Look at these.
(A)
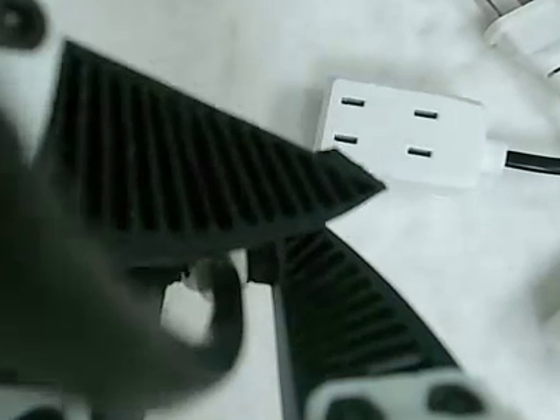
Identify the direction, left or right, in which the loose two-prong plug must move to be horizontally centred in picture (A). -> left
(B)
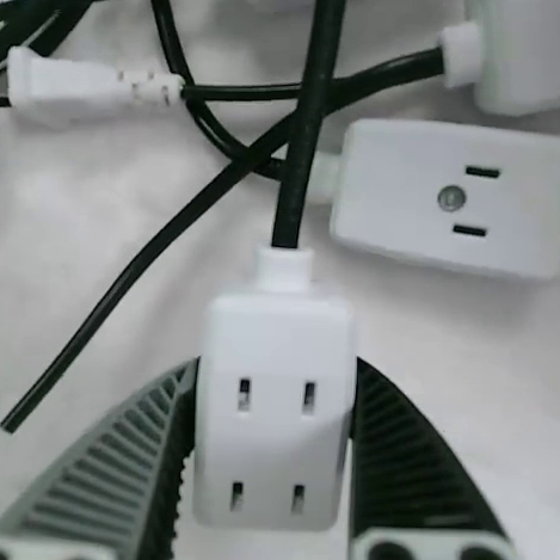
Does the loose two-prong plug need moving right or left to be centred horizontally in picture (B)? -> right
